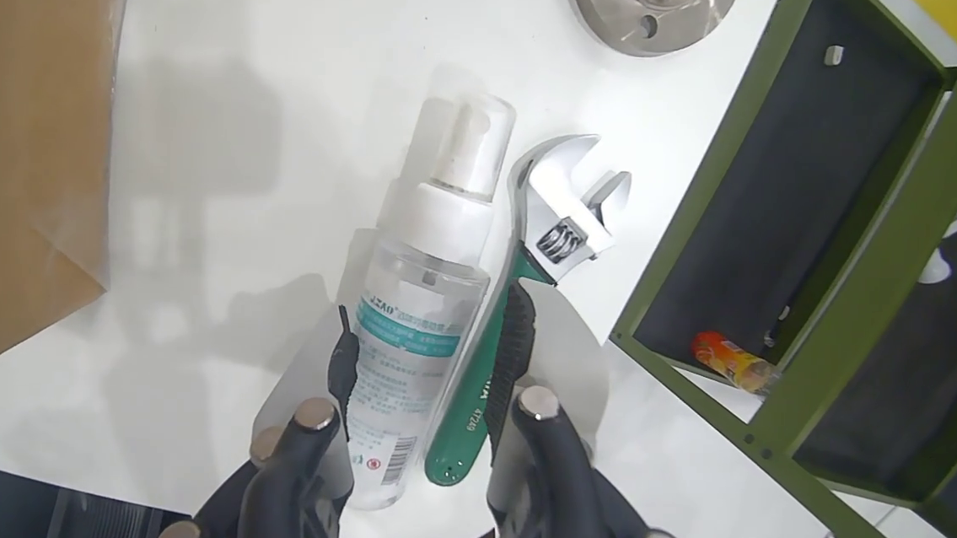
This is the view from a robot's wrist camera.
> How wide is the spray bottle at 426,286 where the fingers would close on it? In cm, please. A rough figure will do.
Side to side, the width of the spray bottle at 426,286 is about 3 centimetres.
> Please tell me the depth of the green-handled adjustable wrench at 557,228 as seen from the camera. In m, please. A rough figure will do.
The distance from the camera to the green-handled adjustable wrench at 557,228 is 0.14 metres.
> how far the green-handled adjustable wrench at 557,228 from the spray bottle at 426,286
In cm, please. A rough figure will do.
The green-handled adjustable wrench at 557,228 and the spray bottle at 426,286 sit about 6 centimetres from each other.
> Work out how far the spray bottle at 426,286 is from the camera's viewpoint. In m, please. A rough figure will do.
The distance between the lens and the spray bottle at 426,286 is 0.12 metres.
